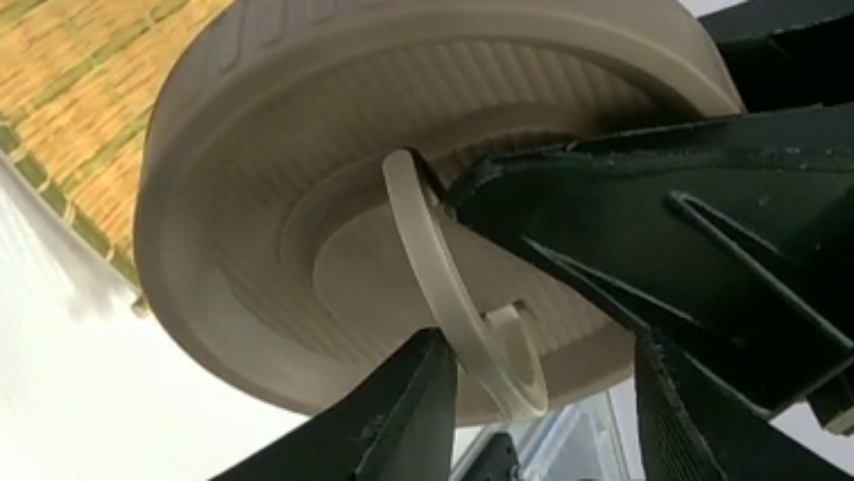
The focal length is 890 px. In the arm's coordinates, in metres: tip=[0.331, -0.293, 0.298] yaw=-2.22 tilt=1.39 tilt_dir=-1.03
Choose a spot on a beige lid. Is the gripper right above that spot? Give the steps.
Beige lid: at (458, 48)
Spot straight below the gripper: (488, 350)
Error right in the image ≈ -0.031 m
Error up in the image ≈ 0.041 m
Image right, in the arm's axes = (cos(yaw), sin(yaw)) = (cos(-2.22), sin(-2.22)) = (-0.605, -0.797)
Image up, in the arm's axes = (-sin(yaw), cos(yaw)) = (0.797, -0.605)
Move = error right × image right + error up × image up = -0.031 × (-0.605, -0.797) + 0.041 × (0.797, -0.605) = (0.051, 0.000) m
New position = tip + move = (0.331, -0.293) + (0.051, 0.000) = (0.382, -0.293) m
Distance to move = √(0.051² + 0.000²) = 0.051 m
Lined up (within 0.02 m)? 0.051 ≥ 0.02, so no
